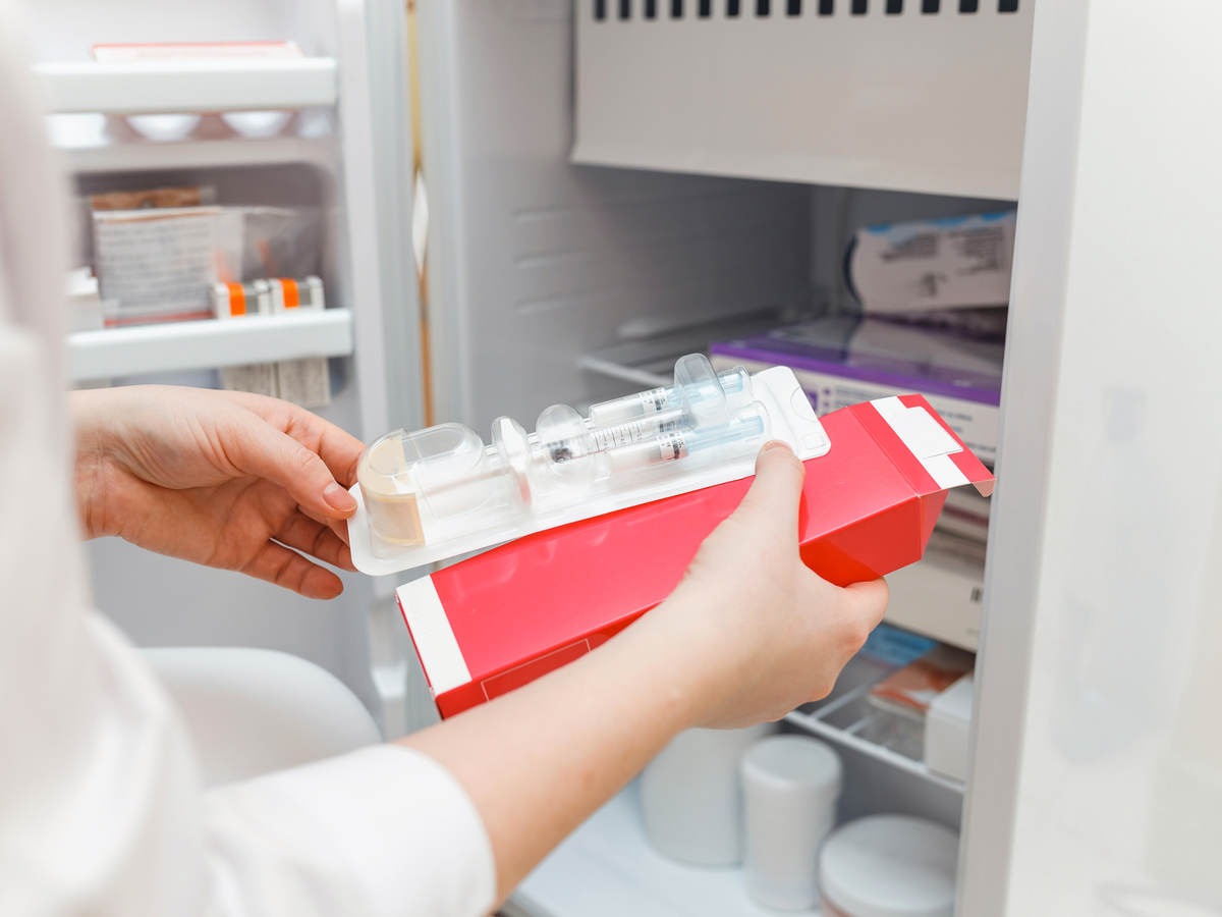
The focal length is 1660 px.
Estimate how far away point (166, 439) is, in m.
0.636
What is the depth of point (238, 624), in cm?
86.5
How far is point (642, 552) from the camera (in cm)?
56.7
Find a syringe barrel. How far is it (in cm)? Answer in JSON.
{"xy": [662, 399], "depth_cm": 62.2}
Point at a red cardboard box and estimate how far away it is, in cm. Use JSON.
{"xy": [661, 537], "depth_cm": 56.9}
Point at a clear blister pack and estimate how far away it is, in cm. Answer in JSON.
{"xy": [568, 464], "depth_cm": 60.3}
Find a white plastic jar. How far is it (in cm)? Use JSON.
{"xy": [787, 817], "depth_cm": 86.1}
